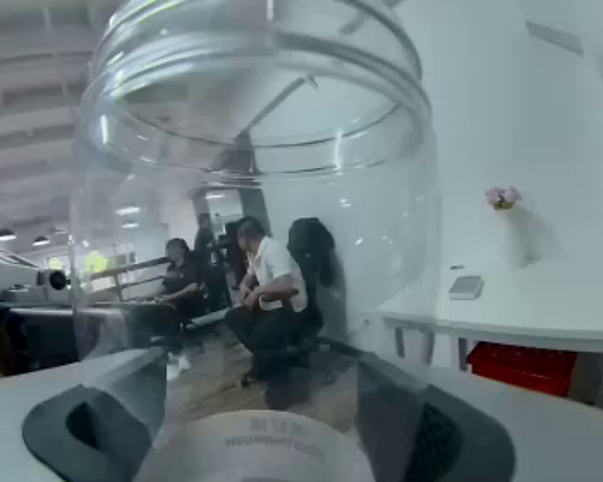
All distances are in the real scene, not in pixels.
Please give distance of the spot at pixel (69, 18) from the spot at pixel (485, 366). A rough figure will do.
They're about 379 centimetres apart.
Of the spot at pixel (76, 11) and the spot at pixel (469, 28), is the latter farther from the camera? True or false?
False
Which is closer to where the photo was taken from, the spot at pixel (69, 18) or the spot at pixel (485, 366)?
The spot at pixel (485, 366) is in front.
Give me the range from the camera to the spot at pixel (88, 38). A rough figure will do.
168 centimetres.
